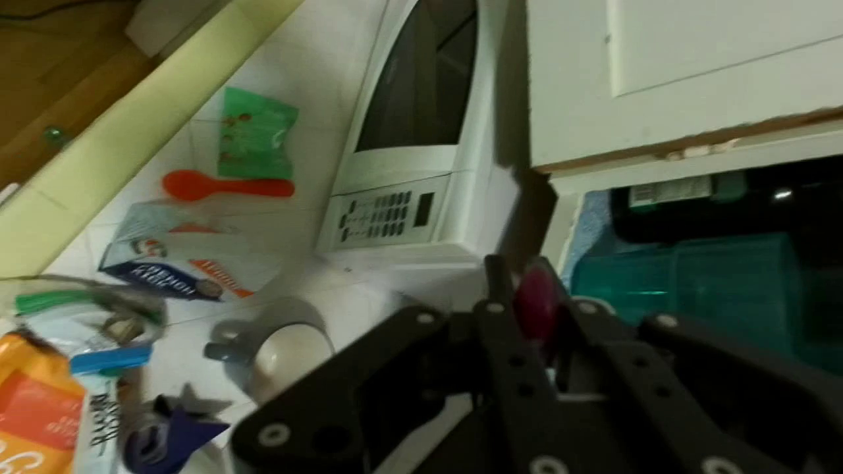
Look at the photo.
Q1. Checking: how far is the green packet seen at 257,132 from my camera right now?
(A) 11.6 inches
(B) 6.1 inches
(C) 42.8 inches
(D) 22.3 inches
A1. D

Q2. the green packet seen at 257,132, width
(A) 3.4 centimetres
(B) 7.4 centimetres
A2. B

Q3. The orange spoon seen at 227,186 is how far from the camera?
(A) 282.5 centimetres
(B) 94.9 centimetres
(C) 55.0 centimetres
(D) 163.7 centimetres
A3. C

